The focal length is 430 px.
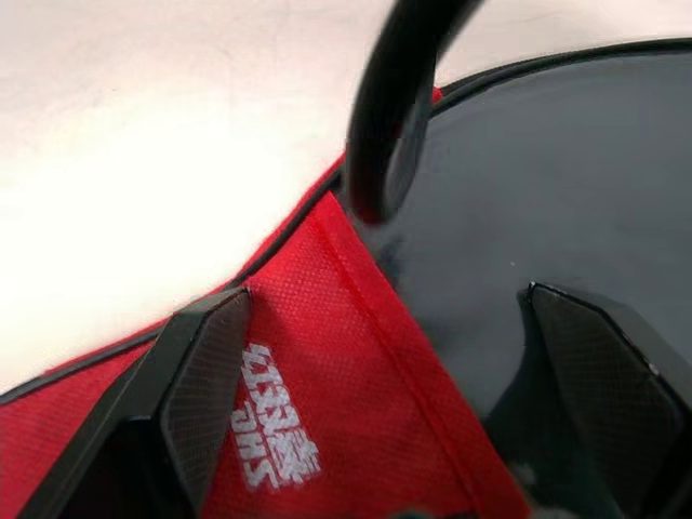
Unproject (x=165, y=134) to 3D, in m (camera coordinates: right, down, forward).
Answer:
(-0.057, -0.042, 0.140)

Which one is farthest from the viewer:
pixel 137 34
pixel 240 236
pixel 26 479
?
pixel 137 34

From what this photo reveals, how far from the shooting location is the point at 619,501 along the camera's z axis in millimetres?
67

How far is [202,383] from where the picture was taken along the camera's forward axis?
0.073 meters

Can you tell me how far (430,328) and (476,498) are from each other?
3.9 centimetres

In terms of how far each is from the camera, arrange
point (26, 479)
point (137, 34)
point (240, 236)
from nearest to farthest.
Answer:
point (26, 479), point (240, 236), point (137, 34)

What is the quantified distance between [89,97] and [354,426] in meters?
0.142

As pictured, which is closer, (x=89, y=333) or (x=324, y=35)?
(x=89, y=333)

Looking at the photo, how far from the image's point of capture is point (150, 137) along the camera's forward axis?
13.9 centimetres

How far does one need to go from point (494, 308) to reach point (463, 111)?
0.062 meters

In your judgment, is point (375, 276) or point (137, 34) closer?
point (375, 276)

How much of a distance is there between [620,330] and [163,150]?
0.132 metres

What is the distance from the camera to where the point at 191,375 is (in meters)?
0.070

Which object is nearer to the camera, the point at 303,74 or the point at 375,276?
the point at 375,276

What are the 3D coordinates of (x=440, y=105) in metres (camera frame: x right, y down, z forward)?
(0.031, -0.047, 0.129)

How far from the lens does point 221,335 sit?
0.082 meters

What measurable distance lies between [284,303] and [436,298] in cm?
3.8

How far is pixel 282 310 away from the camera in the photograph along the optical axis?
0.334 ft

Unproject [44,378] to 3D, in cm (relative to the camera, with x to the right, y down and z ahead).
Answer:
(-6.7, 2.7, 9.6)

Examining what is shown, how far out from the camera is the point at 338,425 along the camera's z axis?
0.088m

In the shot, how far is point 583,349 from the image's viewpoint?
80mm

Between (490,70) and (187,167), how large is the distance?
10.3 centimetres

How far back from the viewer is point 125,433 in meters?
0.059
